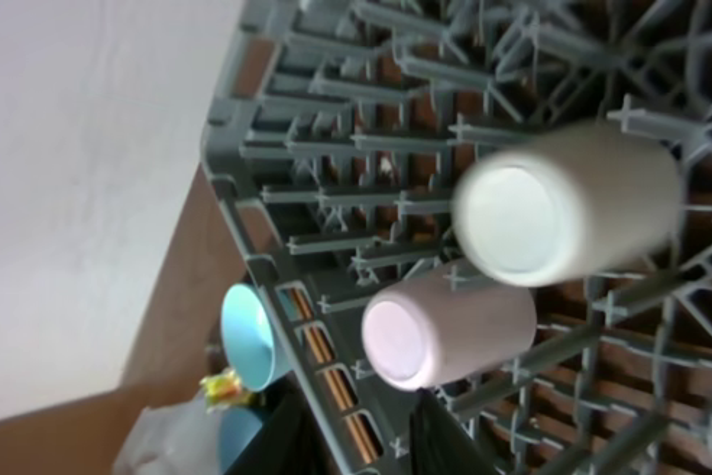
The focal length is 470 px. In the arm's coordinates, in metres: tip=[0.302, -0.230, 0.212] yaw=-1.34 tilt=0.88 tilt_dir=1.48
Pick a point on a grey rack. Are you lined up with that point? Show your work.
Grey rack: at (375, 91)
Going straight down, the gripper lands at: (619, 307)
Gap right in the picture: about -0.187 m
Gap up in the picture: about 0.108 m
Picture right, in the arm's axes = (cos(yaw), sin(yaw)) = (cos(-1.34), sin(-1.34)) = (0.229, -0.973)
Picture up, in the arm's axes = (-sin(yaw), cos(yaw)) = (0.973, 0.229)
Move = gap right * picture right + gap up * picture up = -0.187 * (0.229, -0.973) + 0.108 * (0.973, 0.229) = (0.062, 0.207) m
New position = tip + move = (0.302, -0.230) + (0.062, 0.207) = (0.364, -0.023) m
Distance to move = sqrt(0.062^2 + 0.207^2) = 0.216 m
Lined up (within 0.02 m)? 0.216 >= 0.02, so no
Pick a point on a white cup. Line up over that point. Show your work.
White cup: at (568, 200)
Going straight down, the gripper lands at: (619, 307)
Gap right in the picture: about -0.015 m
Gap up in the picture: about 0.042 m
Picture right, in the arm's axes = (cos(yaw), sin(yaw)) = (cos(-1.34), sin(-1.34)) = (0.229, -0.973)
Picture up, in the arm's axes = (-sin(yaw), cos(yaw)) = (0.973, 0.229)
Move = gap right * picture right + gap up * picture up = -0.015 * (0.229, -0.973) + 0.042 * (0.973, 0.229) = (0.037, 0.024) m
New position = tip + move = (0.302, -0.230) + (0.037, 0.024) = (0.339, -0.206) m
Distance to move = sqrt(0.037^2 + 0.024^2) = 0.044 m
Lined up before moving (within 0.02 m)? 0.044 >= 0.02, so no
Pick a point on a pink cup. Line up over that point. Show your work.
Pink cup: at (443, 333)
Going straight down, the gripper lands at: (619, 307)
Gap right in the picture: about -0.074 m
Gap up in the picture: about -0.028 m
Picture right, in the arm's axes = (cos(yaw), sin(yaw)) = (cos(-1.34), sin(-1.34)) = (0.229, -0.973)
Picture up, in the arm's axes = (-sin(yaw), cos(yaw)) = (0.973, 0.229)
Move = gap right * picture right + gap up * picture up = -0.074 * (0.229, -0.973) + (-0.028) * (0.973, 0.229) = (-0.044, 0.066) m
New position = tip + move = (0.302, -0.230) + (-0.044, 0.066) = (0.258, -0.164) m
Distance to move = sqrt((-0.044)^2 + 0.066^2) = 0.079 m
Lined up before moving (within 0.02 m)? 0.079 >= 0.02, so no
